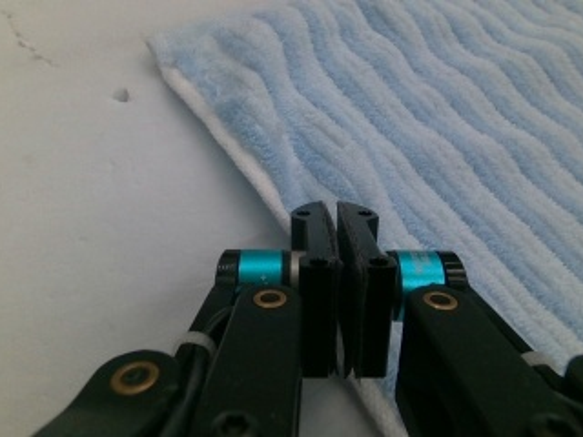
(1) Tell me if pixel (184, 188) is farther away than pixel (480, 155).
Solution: no
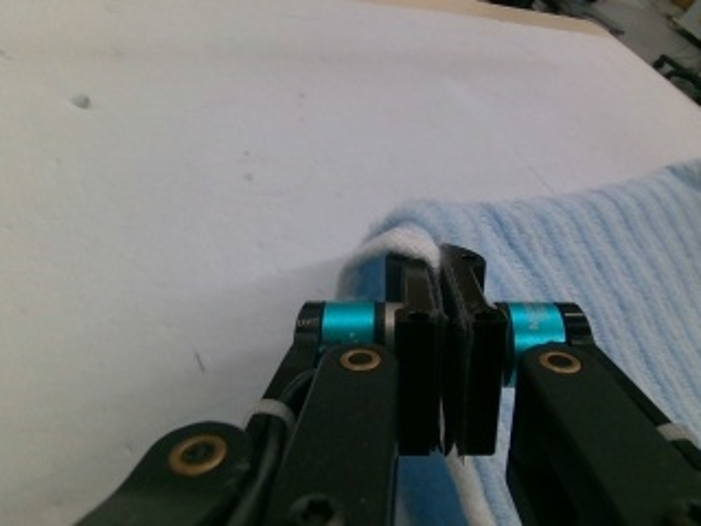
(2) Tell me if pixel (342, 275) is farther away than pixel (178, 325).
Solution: yes
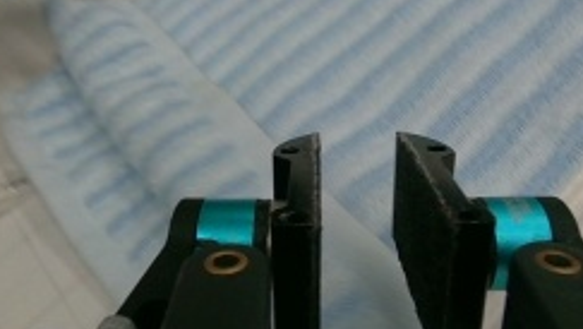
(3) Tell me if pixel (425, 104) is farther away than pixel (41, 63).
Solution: no
